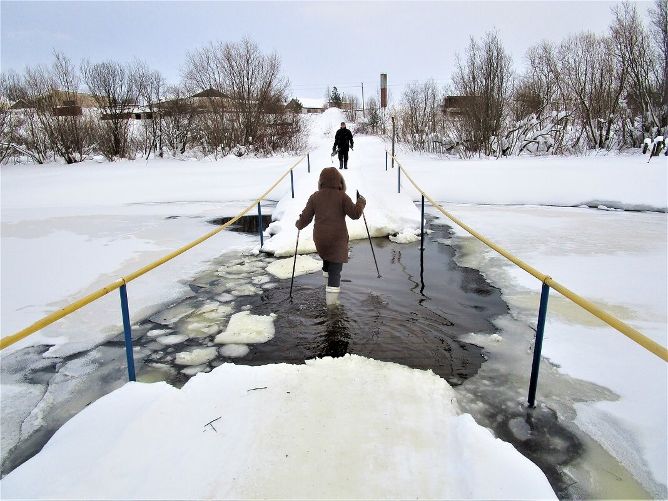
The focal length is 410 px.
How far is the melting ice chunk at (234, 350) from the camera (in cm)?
421.5
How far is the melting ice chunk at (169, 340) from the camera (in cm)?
453.5
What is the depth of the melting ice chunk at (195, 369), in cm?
387.7
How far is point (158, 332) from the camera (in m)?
4.71
